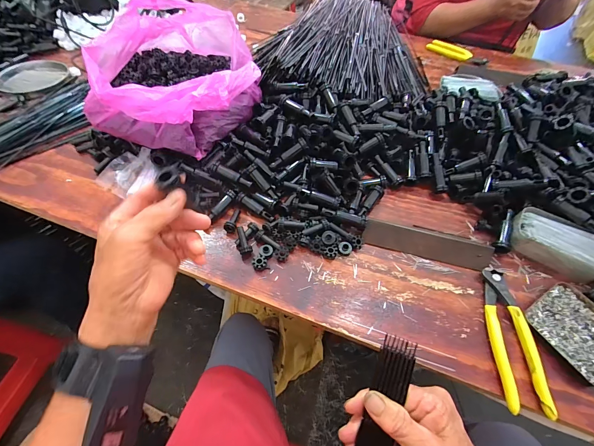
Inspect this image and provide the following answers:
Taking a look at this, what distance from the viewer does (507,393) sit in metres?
0.311

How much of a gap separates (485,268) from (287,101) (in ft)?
1.303

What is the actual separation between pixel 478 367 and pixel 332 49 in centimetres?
60.8

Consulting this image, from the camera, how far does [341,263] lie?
40.5cm

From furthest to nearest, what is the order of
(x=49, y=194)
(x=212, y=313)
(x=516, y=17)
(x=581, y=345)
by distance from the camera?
(x=212, y=313) > (x=516, y=17) > (x=49, y=194) > (x=581, y=345)

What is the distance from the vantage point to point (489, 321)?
356 mm

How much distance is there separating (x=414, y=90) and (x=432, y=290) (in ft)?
1.477

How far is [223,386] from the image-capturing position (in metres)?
0.456

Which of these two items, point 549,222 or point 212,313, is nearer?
point 549,222

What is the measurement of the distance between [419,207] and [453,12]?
0.732 meters

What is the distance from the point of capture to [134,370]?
0.669 feet

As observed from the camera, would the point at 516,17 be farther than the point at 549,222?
Yes

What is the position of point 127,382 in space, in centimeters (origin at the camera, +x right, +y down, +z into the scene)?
(-11.8, 11.2, 20.3)

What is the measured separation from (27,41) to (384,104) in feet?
2.743

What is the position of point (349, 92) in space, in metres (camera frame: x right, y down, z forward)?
(0.097, -0.243, 0.541)

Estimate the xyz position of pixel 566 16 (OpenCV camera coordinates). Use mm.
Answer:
(783, -600, 845)

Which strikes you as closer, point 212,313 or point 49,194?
point 49,194

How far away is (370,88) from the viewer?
562mm

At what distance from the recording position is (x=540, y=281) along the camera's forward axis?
39.8 cm

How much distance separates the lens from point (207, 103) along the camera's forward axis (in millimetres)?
399

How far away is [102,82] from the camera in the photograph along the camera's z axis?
39.8 cm

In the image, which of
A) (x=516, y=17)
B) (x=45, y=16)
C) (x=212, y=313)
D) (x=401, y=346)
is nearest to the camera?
(x=401, y=346)

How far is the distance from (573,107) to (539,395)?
0.472 meters
